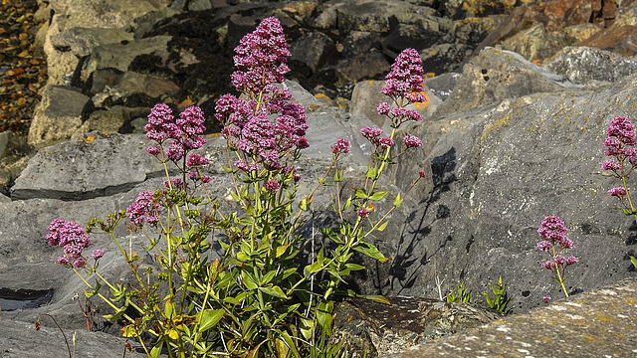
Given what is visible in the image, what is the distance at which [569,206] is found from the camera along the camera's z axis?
538 centimetres

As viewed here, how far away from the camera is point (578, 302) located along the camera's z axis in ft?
9.47

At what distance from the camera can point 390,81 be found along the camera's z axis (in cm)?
495

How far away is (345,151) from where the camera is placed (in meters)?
5.14

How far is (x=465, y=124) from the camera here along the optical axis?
7.43m

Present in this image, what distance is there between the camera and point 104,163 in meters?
9.12

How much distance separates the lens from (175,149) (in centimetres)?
459

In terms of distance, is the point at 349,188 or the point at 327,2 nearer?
the point at 349,188

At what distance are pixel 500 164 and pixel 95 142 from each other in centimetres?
646

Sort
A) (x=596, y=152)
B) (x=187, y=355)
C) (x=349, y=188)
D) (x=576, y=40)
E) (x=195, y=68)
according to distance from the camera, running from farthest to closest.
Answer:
1. (x=195, y=68)
2. (x=576, y=40)
3. (x=349, y=188)
4. (x=596, y=152)
5. (x=187, y=355)

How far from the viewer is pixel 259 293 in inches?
164

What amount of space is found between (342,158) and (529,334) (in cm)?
647

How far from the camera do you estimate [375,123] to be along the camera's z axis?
11891 mm

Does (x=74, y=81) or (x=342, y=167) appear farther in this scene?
(x=74, y=81)

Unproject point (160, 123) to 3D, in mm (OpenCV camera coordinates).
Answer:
(-1256, -440, 4520)

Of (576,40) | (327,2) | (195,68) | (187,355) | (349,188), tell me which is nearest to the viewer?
(187,355)

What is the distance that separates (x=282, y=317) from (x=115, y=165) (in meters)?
5.75

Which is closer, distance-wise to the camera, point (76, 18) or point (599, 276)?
point (599, 276)

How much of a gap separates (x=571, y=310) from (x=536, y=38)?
16.1 m

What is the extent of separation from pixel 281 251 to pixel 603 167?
8.91 ft

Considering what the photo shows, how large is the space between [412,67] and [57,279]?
14.9ft

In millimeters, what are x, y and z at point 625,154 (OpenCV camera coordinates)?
(2462, -196, 4551)

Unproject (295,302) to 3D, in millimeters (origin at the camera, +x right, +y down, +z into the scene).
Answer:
(-204, 1081, 4949)
